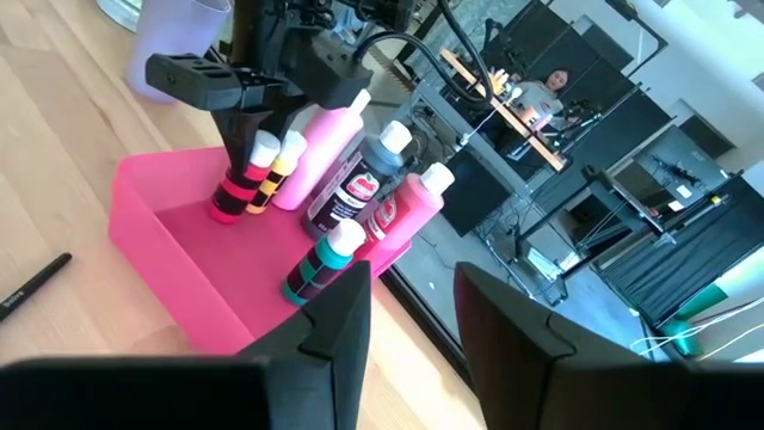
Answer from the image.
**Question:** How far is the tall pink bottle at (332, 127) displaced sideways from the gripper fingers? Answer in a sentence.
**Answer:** I need to move sideways to line up with the tall pink bottle at (332, 127), and the move is 2.4 inches to the left.

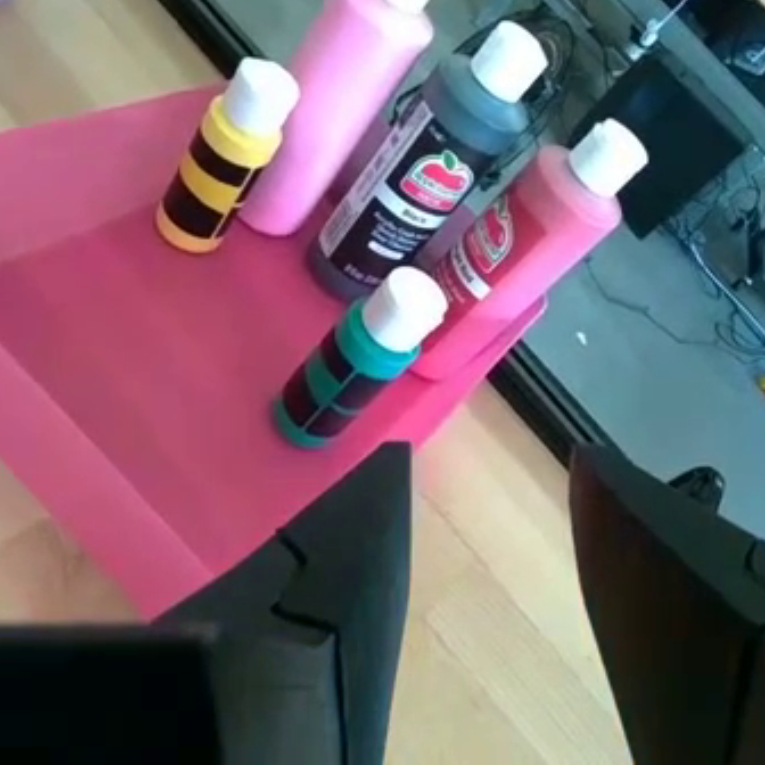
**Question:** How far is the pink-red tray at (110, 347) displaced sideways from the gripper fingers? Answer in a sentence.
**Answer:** I need to move sideways to line up with the pink-red tray at (110, 347), and the move is 5.8 inches to the left.

